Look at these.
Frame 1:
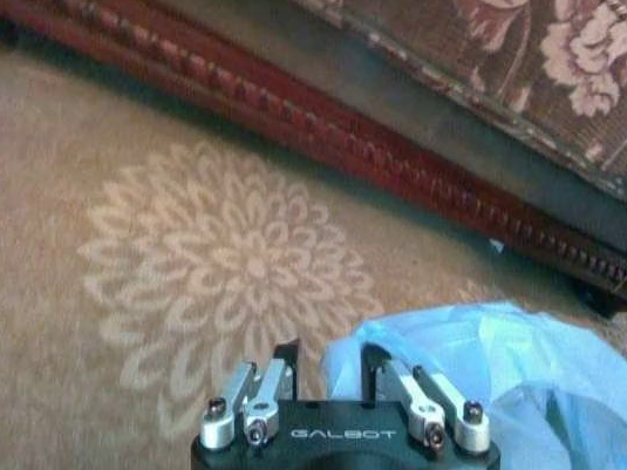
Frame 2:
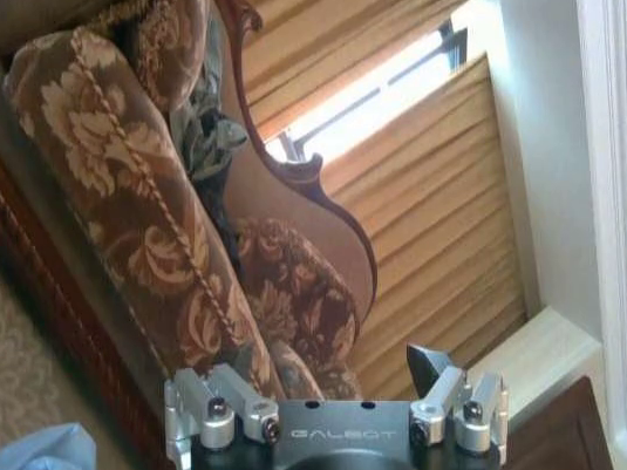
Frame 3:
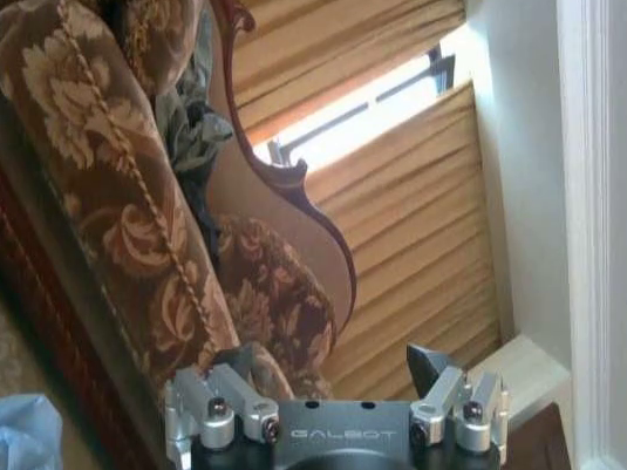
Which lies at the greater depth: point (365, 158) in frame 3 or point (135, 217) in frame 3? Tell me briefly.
Point (365, 158) in frame 3, I'd say.
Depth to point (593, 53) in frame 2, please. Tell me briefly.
Looks like 193.0 cm.
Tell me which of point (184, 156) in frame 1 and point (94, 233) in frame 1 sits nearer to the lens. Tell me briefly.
The closer one is point (94, 233) in frame 1.
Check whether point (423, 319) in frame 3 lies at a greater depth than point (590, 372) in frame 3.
yep
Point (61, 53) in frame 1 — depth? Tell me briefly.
About 61.5 cm from the camera.
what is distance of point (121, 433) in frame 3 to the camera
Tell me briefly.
It's roughly 101.6 cm from the lens.
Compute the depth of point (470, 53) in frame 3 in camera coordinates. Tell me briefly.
It's 275.7 cm away.
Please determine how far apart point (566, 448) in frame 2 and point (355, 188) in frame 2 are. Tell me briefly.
Just about 183.3 cm.
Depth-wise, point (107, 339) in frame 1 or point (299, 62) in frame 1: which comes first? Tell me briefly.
Point (107, 339) in frame 1.
